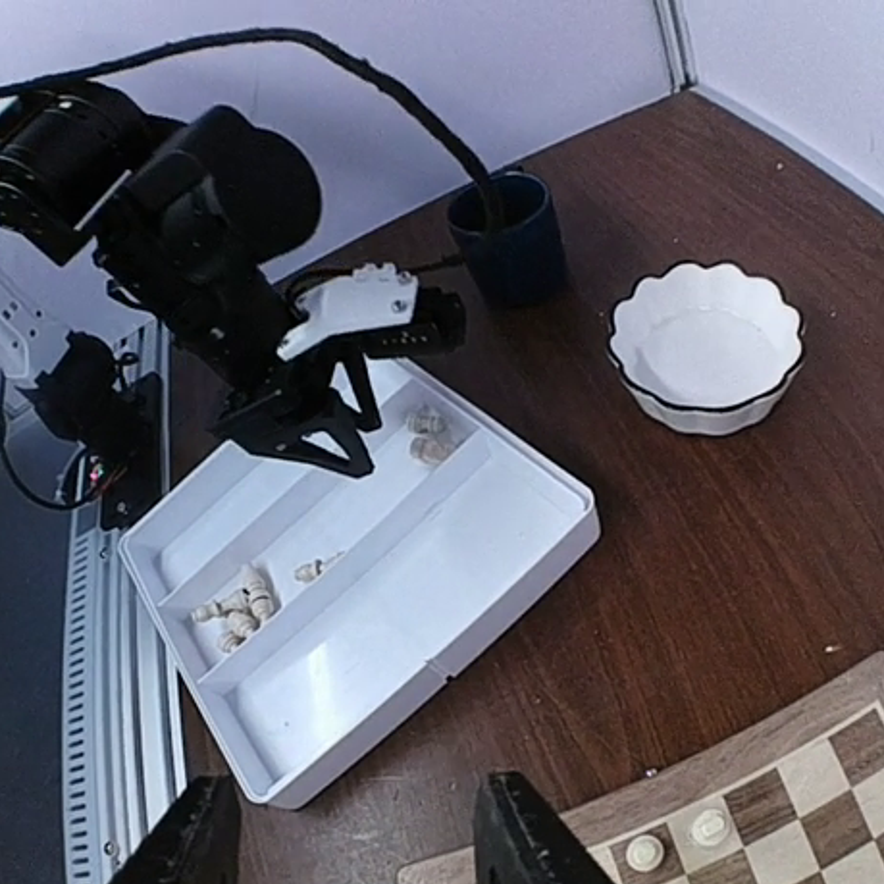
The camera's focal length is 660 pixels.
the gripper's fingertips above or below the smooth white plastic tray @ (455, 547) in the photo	Below
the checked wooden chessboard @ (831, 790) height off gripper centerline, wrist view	15.1 cm down
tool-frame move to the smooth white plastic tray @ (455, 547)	7.0 cm to the right, 14.0 cm down, 30.6 cm forward
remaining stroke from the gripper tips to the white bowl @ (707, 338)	36.0 cm
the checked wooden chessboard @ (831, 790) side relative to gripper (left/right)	Right
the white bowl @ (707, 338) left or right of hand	Right
